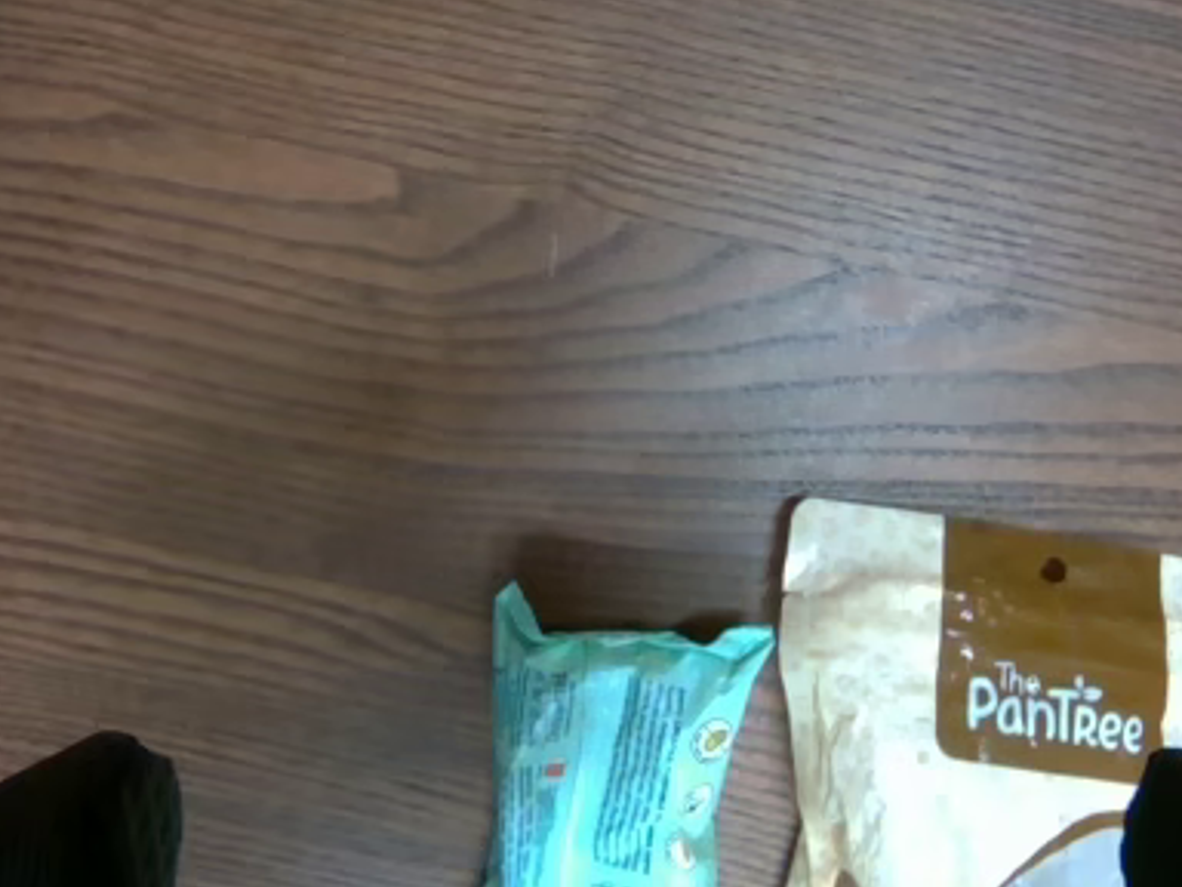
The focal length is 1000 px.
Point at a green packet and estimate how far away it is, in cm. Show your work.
Pixel: (623, 703)
Opposite edges: (496, 789), (716, 816)
Apparent span = √((716 − 496)² + (816 − 789)²) = 222 px
Real span ≈ 6.1 cm
Depth = focal length × real span / apparent span = 1000 × 6.1 / 222 = 27.5 cm
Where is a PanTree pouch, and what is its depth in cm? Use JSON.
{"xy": [1005, 654], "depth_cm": 27.6}
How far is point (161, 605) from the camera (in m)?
0.294
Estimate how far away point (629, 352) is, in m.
0.293
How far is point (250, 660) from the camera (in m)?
0.296
